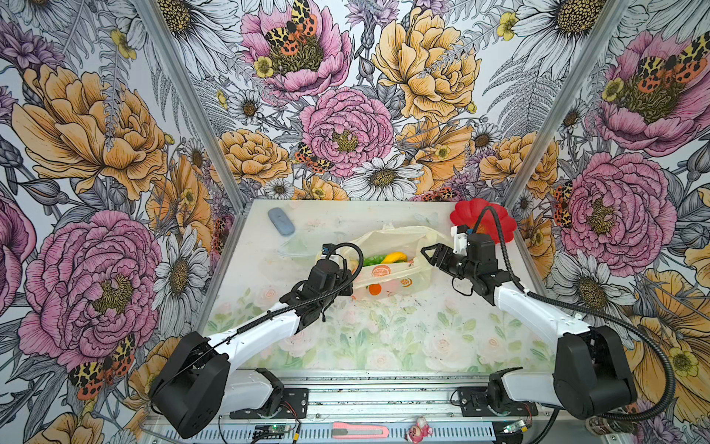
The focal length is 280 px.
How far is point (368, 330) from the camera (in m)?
0.888
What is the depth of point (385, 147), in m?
1.065
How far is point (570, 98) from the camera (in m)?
0.891
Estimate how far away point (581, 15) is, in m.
0.760
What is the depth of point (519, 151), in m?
1.084
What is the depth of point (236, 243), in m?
1.121
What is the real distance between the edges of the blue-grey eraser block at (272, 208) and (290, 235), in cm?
16.2
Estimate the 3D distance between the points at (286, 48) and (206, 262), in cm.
75.6
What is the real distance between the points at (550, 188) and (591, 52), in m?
0.413
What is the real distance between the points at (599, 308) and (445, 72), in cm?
83.1
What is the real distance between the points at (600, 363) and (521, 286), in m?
0.168
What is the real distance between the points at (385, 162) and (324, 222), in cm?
35.1
